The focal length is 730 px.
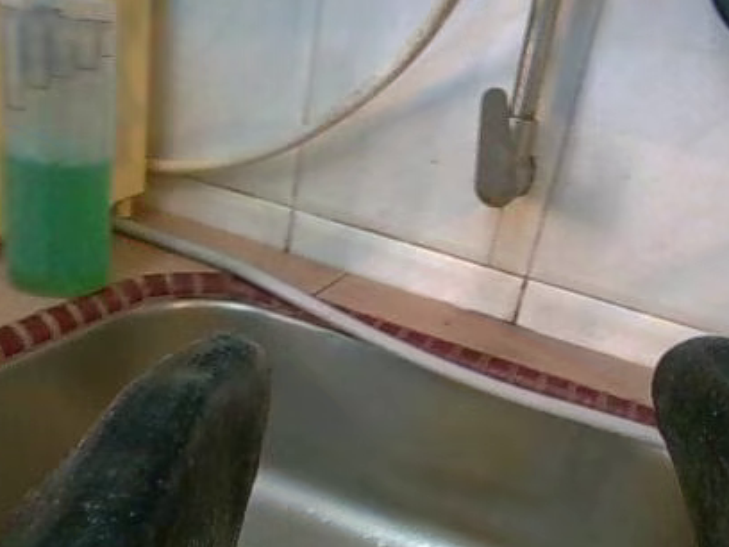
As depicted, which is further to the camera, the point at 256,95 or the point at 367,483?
the point at 256,95

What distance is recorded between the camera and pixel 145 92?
0.558 meters

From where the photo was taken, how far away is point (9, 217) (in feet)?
1.405

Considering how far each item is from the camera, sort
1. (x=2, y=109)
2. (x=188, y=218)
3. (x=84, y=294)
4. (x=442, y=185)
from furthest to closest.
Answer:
1. (x=188, y=218)
2. (x=442, y=185)
3. (x=84, y=294)
4. (x=2, y=109)

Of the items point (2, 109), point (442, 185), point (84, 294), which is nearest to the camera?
point (2, 109)

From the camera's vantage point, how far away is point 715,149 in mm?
443

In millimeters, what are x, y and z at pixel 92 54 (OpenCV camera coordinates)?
(-146, -117, 400)

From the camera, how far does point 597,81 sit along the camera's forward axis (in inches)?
18.09

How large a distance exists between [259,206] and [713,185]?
332 mm

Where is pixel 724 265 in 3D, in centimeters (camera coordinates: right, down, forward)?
(23.6, -0.5, 45.8)

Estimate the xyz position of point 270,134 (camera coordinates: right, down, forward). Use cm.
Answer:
(-7.1, -10.5, 56.1)

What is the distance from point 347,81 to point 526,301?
0.204 m

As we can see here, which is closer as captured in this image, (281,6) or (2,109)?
(2,109)

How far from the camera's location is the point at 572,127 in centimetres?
47.3

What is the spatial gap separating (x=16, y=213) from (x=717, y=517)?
0.424 metres

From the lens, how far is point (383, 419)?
1.560 feet

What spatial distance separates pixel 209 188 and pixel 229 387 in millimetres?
527

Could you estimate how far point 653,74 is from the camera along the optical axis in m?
0.446

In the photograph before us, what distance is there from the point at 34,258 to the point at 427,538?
0.307 meters

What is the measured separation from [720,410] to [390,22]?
0.462m

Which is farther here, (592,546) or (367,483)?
(367,483)

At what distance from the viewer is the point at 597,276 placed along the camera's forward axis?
492mm

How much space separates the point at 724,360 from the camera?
8.7 centimetres
